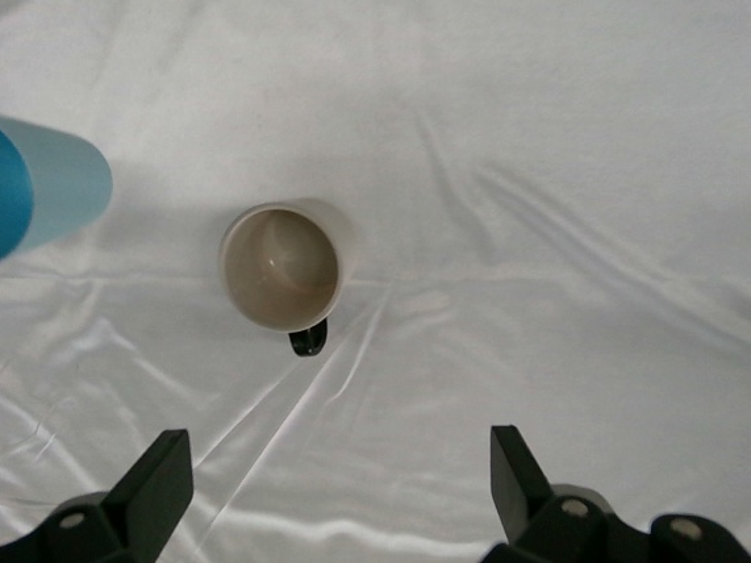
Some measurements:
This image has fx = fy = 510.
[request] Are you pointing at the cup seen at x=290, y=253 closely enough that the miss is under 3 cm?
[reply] no
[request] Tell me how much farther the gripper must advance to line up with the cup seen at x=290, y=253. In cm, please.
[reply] about 23.8 cm
